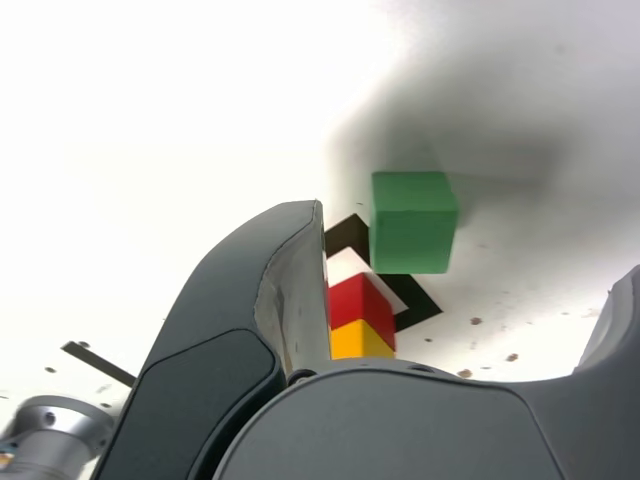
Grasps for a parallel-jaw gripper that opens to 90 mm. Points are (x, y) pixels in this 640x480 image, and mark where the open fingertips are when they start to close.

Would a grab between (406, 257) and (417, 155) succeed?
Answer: Yes

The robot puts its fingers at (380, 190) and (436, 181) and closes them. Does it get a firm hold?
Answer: No

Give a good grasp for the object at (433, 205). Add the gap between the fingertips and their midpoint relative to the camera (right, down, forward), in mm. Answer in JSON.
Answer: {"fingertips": [[351, 212], [463, 210]], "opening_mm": 62, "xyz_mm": [50, -16, 218]}

